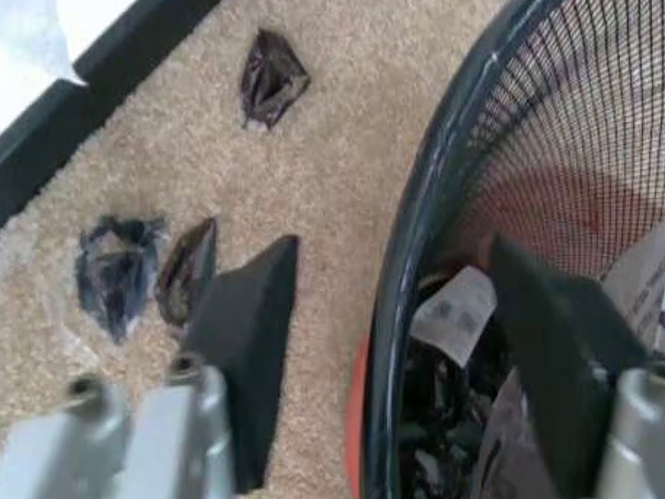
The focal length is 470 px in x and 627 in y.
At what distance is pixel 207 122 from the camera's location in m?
0.376

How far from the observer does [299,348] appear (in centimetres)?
35.1

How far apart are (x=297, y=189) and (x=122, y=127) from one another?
136mm

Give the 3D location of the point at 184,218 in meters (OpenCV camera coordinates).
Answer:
(-0.110, -0.017, 0.360)

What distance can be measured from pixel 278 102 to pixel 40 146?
0.550 feet

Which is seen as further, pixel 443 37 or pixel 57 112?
pixel 443 37

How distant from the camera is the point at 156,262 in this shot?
0.349 m

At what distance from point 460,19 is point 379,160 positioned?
13.0 centimetres

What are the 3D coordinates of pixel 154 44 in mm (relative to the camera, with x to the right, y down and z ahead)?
(-132, -115, 364)

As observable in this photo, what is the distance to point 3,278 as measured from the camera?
0.334m

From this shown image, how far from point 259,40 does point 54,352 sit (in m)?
0.231

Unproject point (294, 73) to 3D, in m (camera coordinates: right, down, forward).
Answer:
(-0.030, -0.106, 0.388)

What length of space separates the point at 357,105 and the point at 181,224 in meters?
0.157

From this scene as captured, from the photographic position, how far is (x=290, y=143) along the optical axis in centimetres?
38.0

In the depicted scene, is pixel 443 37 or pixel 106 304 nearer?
pixel 106 304

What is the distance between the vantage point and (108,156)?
0.361 metres

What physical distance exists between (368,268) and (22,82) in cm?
24.5

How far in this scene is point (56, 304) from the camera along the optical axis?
335mm

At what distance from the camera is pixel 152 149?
1.203 feet

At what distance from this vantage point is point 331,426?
0.342m
